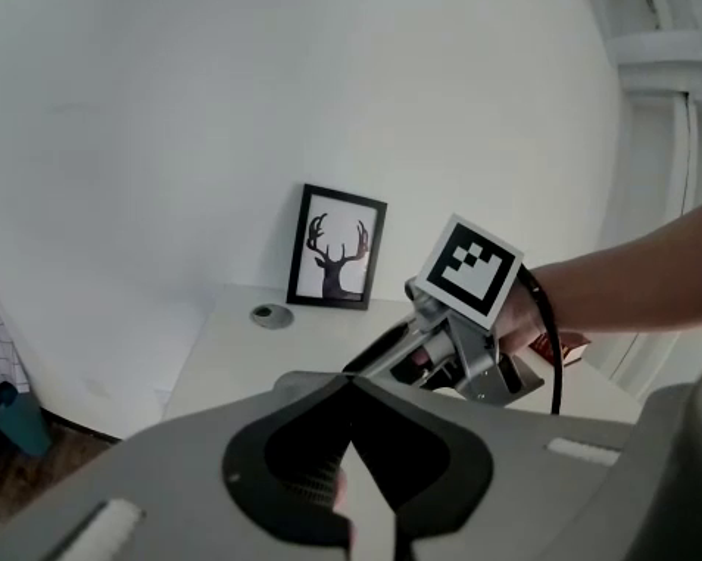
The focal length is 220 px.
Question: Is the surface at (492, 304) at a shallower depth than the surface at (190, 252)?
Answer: yes

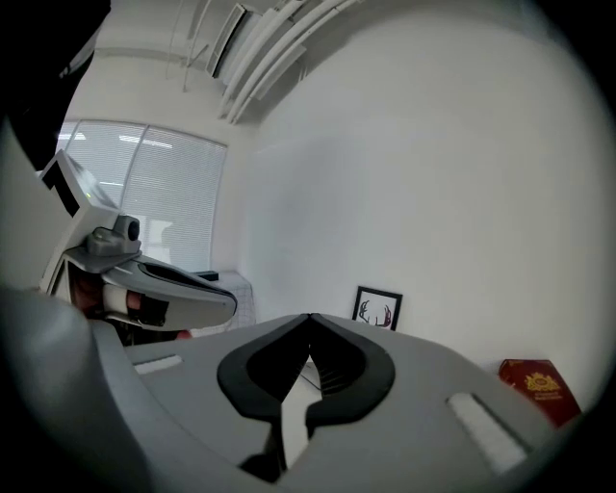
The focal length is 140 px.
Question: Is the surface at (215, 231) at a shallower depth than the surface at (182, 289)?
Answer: no

